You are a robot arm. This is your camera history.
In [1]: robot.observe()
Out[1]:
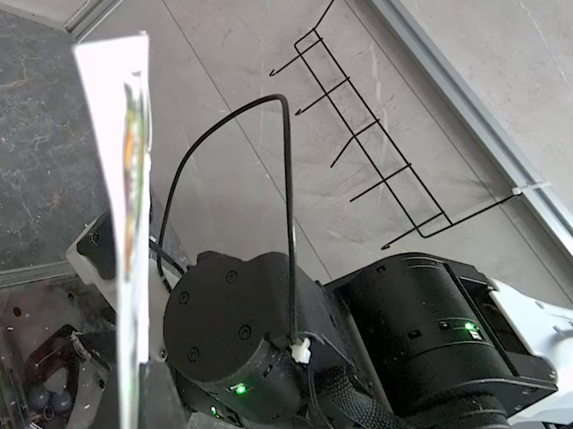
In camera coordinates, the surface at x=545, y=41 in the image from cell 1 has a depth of 75.8 centimetres.
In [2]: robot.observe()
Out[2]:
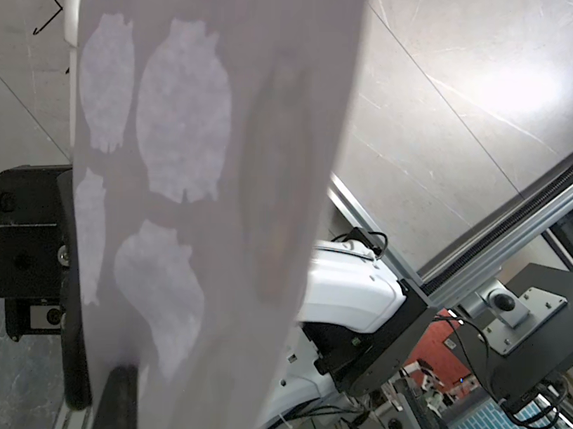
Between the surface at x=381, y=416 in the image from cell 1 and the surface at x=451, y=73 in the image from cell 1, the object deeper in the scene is the surface at x=451, y=73 in the image from cell 1.
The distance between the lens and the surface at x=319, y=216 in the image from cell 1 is 84.0 centimetres.
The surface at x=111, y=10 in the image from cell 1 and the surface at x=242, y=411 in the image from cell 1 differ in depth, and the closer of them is the surface at x=242, y=411 in the image from cell 1.
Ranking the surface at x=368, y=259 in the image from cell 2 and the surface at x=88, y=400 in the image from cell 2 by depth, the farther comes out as the surface at x=368, y=259 in the image from cell 2.
